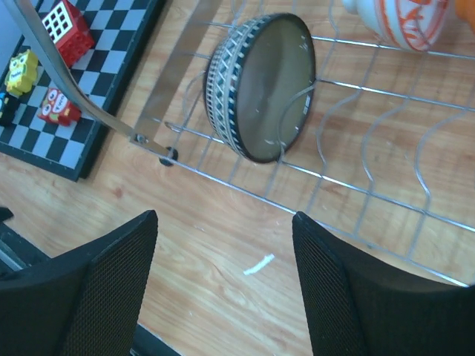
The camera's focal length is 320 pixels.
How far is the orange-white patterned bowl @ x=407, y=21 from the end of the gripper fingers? 189mm
